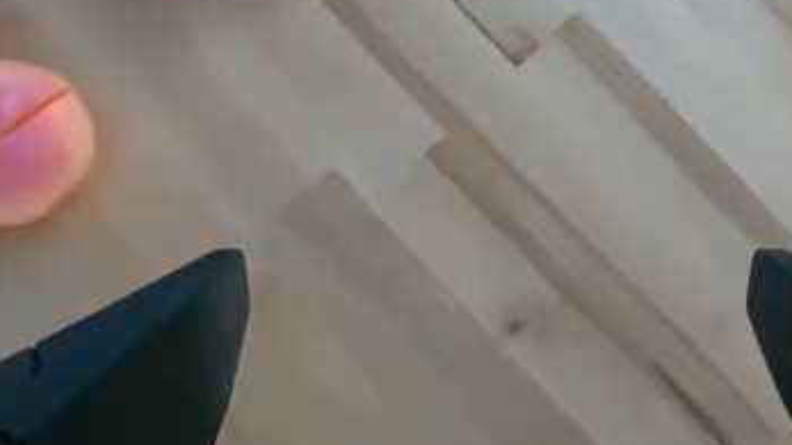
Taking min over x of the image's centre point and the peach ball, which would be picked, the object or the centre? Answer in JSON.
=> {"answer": "the object"}
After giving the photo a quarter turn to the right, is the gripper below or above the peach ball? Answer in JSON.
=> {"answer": "below"}
